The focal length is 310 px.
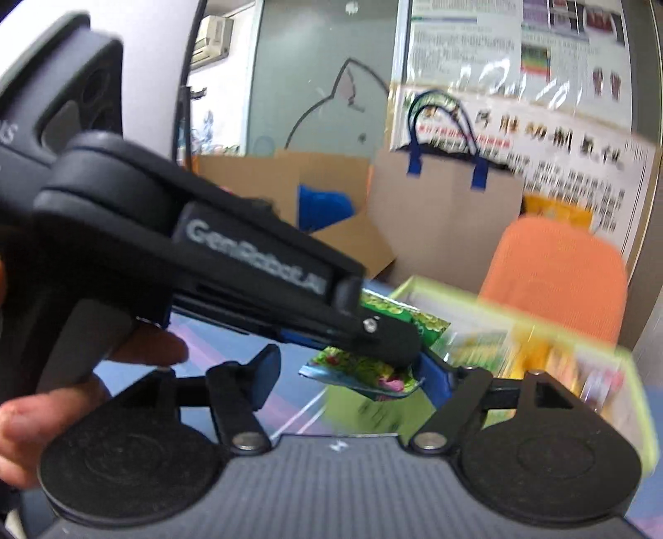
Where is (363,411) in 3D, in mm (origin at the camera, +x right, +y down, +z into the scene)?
(17, 105, 225)

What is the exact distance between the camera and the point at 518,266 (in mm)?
604

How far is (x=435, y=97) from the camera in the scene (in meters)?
0.878

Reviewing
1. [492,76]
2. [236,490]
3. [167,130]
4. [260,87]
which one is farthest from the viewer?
[260,87]

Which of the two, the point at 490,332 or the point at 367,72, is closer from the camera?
the point at 490,332

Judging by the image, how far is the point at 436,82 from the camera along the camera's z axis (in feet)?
2.862

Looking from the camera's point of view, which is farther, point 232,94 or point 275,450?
point 232,94

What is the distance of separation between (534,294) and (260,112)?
1455mm

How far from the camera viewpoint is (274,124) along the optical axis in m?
1.367

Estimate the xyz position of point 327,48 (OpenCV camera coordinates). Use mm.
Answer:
(-57, -987, 1073)

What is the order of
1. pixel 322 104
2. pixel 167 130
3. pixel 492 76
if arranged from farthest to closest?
1. pixel 322 104
2. pixel 492 76
3. pixel 167 130

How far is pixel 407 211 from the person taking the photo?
0.819 m

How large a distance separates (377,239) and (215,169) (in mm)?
462

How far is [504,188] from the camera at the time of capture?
69.0 centimetres

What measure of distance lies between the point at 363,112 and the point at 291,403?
113.6 cm

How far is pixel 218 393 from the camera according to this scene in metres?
0.074

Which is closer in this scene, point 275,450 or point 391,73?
point 275,450

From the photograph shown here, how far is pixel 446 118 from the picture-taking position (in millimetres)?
897

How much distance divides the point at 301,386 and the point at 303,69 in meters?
1.378

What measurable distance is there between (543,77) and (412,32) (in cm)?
48.7

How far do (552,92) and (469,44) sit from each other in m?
0.319

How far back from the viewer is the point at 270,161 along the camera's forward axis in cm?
58.8

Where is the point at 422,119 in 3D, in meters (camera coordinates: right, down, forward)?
(0.281, -0.542, 0.943)
